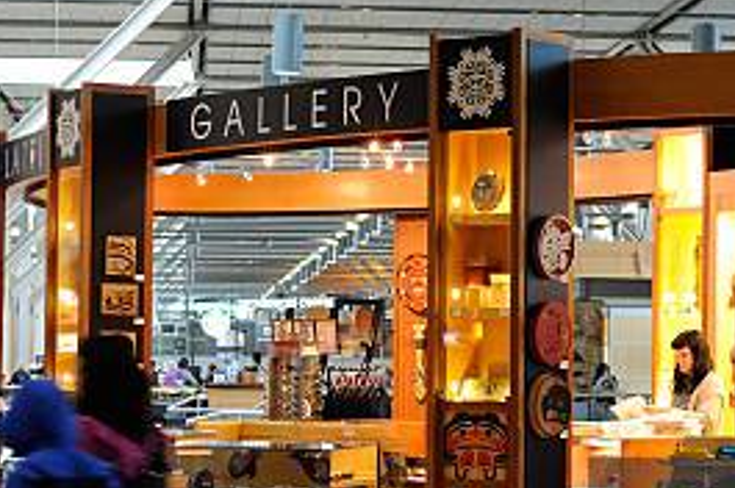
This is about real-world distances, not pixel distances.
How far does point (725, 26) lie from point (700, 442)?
1682 cm

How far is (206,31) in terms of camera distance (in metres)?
25.1

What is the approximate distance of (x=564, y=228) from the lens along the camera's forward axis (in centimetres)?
972

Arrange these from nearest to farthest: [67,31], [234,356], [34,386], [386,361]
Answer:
[34,386]
[386,361]
[67,31]
[234,356]

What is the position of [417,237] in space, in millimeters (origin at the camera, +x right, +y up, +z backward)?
(401, 55, -17458)

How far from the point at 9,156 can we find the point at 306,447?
27.9 ft

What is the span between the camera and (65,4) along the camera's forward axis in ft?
76.6

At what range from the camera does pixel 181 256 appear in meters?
56.1

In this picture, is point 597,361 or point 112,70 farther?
point 112,70

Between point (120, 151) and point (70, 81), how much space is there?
9524 mm

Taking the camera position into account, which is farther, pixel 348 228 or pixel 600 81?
pixel 348 228

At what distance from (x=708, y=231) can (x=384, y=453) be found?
10.9 ft

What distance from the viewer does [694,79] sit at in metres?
9.78

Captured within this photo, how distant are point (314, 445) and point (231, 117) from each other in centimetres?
356

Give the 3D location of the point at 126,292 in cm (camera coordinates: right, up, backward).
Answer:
(-152, -31, -1376)

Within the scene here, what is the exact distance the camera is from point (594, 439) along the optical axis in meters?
11.2

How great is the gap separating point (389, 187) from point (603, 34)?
32.6 ft

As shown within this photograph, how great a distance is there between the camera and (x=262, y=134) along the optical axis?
1138cm

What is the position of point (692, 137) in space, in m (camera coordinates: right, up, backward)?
(2.00, 0.66, -13.42)

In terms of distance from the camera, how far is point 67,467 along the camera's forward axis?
19.6 feet

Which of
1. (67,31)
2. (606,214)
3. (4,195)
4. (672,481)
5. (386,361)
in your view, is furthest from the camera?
(606,214)

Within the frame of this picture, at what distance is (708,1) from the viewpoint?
2363 cm
